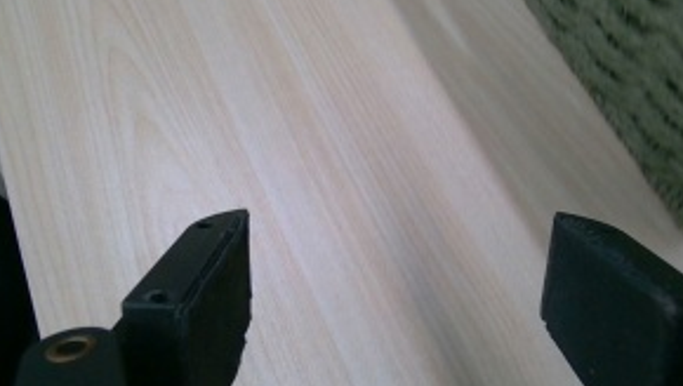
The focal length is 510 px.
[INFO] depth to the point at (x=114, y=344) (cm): 7
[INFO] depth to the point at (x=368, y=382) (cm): 17
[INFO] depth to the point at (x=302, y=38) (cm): 22
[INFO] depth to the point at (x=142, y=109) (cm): 22
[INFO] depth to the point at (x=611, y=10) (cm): 15
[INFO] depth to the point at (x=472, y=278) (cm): 17
